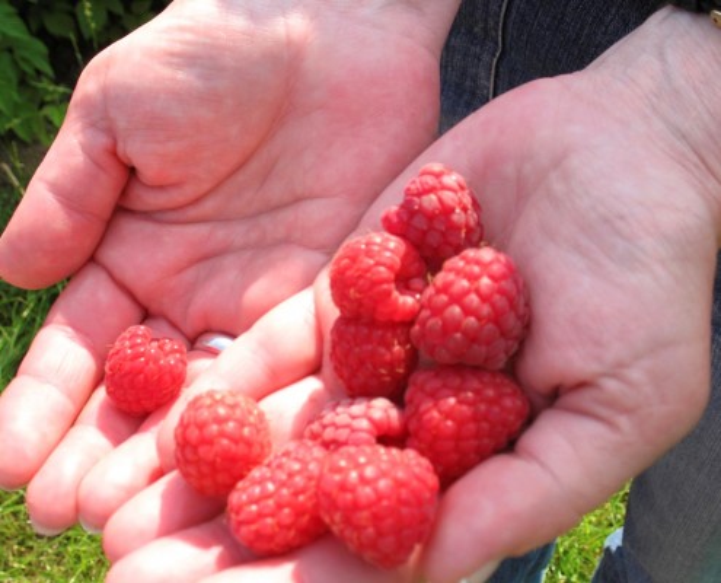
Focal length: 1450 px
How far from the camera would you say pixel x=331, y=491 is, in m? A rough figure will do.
about 0.26 m
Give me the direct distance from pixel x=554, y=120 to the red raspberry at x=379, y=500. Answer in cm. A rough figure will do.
about 9 cm
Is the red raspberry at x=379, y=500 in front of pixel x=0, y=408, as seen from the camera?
yep
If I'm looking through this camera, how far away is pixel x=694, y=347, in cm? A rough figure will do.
about 26 cm
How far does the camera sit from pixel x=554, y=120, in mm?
about 295 mm
